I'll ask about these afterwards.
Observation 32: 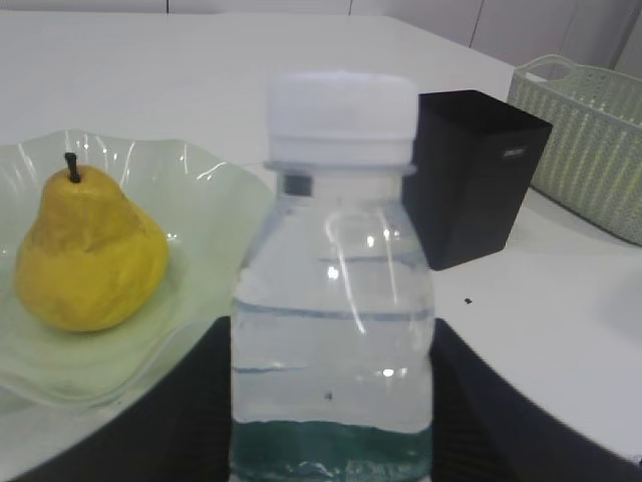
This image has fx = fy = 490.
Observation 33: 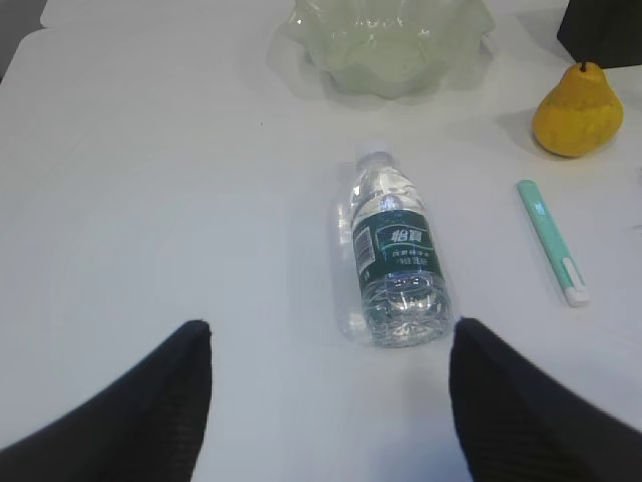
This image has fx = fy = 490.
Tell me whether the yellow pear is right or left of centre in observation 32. left
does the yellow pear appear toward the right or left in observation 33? right
